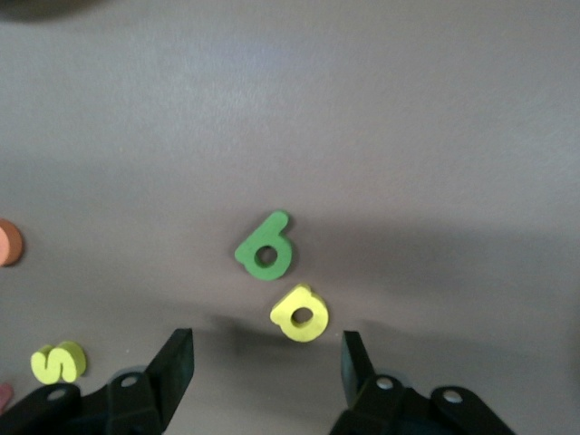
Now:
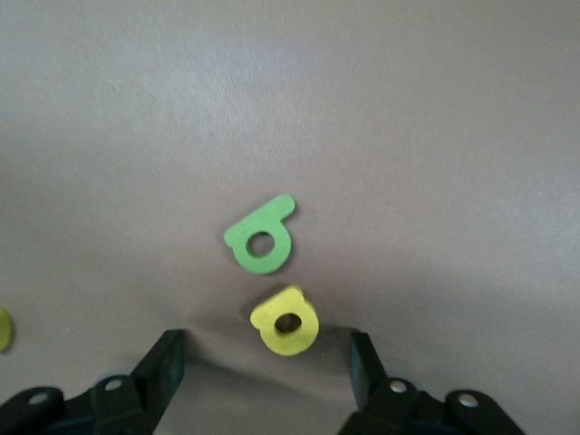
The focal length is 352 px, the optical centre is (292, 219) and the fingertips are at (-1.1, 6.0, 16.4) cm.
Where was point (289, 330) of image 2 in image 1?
[304, 321]
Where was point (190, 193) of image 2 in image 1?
[200, 223]
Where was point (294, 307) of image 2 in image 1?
[304, 302]
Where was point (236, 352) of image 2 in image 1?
[264, 345]
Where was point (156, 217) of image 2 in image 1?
[176, 248]
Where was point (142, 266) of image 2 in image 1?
[174, 290]
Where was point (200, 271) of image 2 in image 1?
[222, 286]
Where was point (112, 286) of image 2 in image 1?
[154, 310]
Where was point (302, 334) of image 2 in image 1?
[316, 322]
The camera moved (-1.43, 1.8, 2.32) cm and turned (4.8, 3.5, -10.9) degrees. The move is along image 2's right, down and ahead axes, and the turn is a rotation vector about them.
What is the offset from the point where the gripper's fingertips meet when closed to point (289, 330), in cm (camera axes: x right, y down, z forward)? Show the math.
Same point in image 1: (304, 321)
Lens distortion: small
Corrected for the turn = (304, 321) rotated by (-4.8, -3.5, 10.9) degrees = (260, 352)
Disparity in x = 260 - 289 = -29 px
Pixels from centre = 260 - 292 = -32 px
Depth = (focal length * move right - pixels from centre * move ahead) / disparity = (352 * (-1.43) - (-32) * 2.32) / (-29) = (-503.36 - (-74.24)) / (-29) = -429.12 / (-29) = 14.8 cm
Right of the camera = (x - centre x) * depth / focal length = (289 - 292) * 14.8 / 352 = -0.1 cm
Down from the camera = (y - centre y) * depth / focal length = (330 - 219) * 14.8 / 352 = 4.7 cm
Offset = (right, down, depth) - fingertips = (-0.1, 4.7, 14.8) - (-1.1, 6.0, 16.4) = (1.0, -1.3, -1.6) cm
Between the fingers? maybe
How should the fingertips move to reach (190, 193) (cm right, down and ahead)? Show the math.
Same point in image 1: (200, 223)
Lens distortion: small
Corrected for the turn = (200, 223) rotated by (-4.8, -3.5, 10.9) degrees = (175, 233)
Disparity in y = 233 - 193 = 40 px
Pixels from centre = 233 - 219 = 14 px
Depth = (focal length * move down - pixels from centre * move ahead) / disparity = (352 * 1.8 - 14 * 2.32) / 40 = (633.6 - 32.48) / 40 = 601.12 / 40 = 15.0 cm
Right of the camera = (x - centre x) * depth / focal length = (190 - 292) * 15.0 / 352 = -4.3 cm
Down from the camera = (y - centre y) * depth / focal length = (193 - 219) * 15.0 / 352 = -1.1 cm
Offset = (right, down, depth) - fingertips = (-4.3, -1.1, 15.0) - (-1.1, 6.0, 16.4) = (-3.2, -7.1, -1.4) cm
Between the fingers? no
